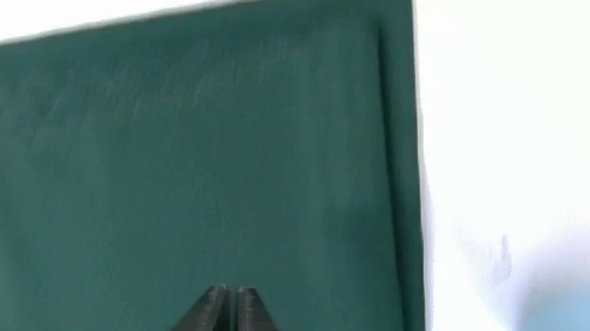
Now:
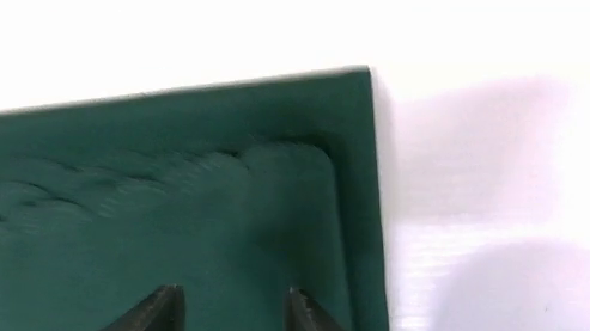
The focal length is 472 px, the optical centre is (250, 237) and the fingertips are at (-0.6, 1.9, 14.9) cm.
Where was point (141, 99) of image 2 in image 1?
[231, 5]
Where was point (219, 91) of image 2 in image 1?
out of view
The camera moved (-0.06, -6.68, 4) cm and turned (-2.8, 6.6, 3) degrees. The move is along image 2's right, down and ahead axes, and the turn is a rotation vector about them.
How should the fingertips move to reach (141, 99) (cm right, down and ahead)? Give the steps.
Match in image 1: (231, 5)
Lens distortion: small
With the camera's turn undone = (231, 5) rotated by (2.8, -6.6, -3) degrees = (162, -25)
Shift in y = -25 - 99 = -124 px
Pixels from centre = -25 - 237 = -262 px
Depth = (focal length * move down - pixels from centre * move ahead) / shift = (472 * (-6.68) - (-262) * 4) / (-124) = (-3152.96 - (-1048)) / (-124) = -2104.96 / (-124) = 17.0 cm
Right of the camera = (x - centre x) * depth / focal length = (141 - 250) * 17.0 / 472 = -3.9 cm
Down from the camera = (y - centre y) * depth / focal length = (99 - 237) * 17.0 / 472 = -5.0 cm
From the fingertips = (right, down, depth) - fingertips = (-3.9, -5.0, 17.0) - (-0.6, 1.9, 14.9) = (-3.3, -6.9, 2.1) cm
Is that point where the fingertips would close? no
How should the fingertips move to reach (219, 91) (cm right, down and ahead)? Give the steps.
Match in image 1: out of view, so can't triangulate
Depth by eye ≈ 16.1 cm
Right of the camera = (x - centre x) * depth / focal length = (219 - 250) * 16.1 / 472 = -1.1 cm
Down from the camera = (y - centre y) * depth / focal length = (91 - 237) * 16.1 / 472 = -5.0 cm
From the fingertips = (right, down, depth) - fingertips = (-1.1, -5.0, 16.1) - (-0.6, 1.9, 14.9) = (-0.5, -6.9, 1.2) cm
Is that point where the fingertips would close? no
